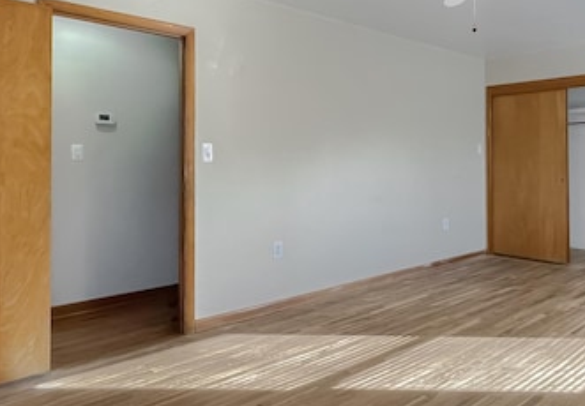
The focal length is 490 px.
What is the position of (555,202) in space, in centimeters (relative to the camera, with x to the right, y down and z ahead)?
(291, 0, 494)

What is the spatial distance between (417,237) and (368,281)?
0.81 m

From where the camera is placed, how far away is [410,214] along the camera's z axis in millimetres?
4884

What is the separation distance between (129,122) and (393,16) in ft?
8.00

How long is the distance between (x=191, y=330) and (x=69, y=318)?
117 centimetres

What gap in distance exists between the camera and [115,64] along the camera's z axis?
4.43 meters

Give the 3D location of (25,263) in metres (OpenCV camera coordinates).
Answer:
(-1.35, 0.30, 2.99)

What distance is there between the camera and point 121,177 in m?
4.54

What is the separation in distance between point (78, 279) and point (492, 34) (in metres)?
4.18

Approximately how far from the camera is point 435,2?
3.52 meters

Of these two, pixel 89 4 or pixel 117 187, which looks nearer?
pixel 89 4

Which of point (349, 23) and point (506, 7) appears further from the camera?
point (349, 23)

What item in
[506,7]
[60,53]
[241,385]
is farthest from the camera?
[60,53]

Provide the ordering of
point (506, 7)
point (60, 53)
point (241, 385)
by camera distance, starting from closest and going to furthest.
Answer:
point (241, 385)
point (506, 7)
point (60, 53)

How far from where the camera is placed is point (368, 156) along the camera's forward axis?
14.8 feet

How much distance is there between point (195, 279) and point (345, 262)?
1377 millimetres

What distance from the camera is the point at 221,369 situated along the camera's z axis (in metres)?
2.92

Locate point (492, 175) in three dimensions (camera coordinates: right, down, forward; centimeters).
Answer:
(245, -33, 559)

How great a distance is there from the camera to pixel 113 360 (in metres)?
3.24

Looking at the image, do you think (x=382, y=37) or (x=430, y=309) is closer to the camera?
(x=430, y=309)

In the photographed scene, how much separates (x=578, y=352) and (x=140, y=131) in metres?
3.85

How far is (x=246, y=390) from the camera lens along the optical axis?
2.62 metres

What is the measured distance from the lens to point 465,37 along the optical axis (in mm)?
4543
